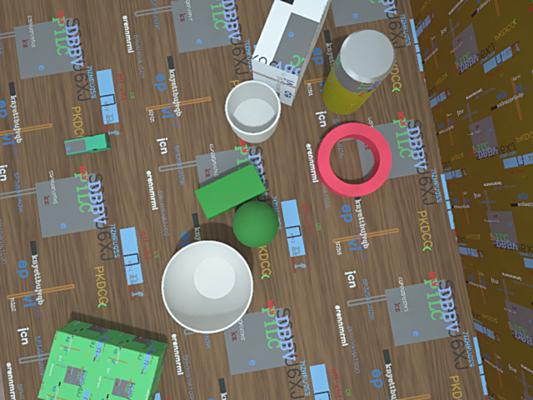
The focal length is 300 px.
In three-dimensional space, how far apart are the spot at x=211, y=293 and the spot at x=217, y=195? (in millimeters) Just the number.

152

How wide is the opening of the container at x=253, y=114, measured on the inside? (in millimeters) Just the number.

71

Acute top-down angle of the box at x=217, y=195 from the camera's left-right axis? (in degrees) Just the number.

26

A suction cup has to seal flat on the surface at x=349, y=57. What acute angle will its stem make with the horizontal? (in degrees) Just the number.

88

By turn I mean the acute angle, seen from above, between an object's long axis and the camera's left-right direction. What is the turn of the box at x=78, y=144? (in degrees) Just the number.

11

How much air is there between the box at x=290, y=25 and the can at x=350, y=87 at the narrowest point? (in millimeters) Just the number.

36

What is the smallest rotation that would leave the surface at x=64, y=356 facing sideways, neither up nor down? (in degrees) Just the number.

90

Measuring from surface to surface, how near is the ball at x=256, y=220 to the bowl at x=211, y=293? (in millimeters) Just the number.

14

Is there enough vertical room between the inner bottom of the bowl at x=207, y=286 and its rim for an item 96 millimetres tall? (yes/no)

No

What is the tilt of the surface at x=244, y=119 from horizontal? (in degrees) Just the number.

0

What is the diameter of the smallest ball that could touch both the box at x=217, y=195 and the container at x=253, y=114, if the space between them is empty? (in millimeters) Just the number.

34

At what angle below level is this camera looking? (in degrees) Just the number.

87

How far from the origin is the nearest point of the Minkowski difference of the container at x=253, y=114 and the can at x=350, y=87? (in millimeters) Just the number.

74

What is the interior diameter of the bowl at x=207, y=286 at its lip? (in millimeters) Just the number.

119

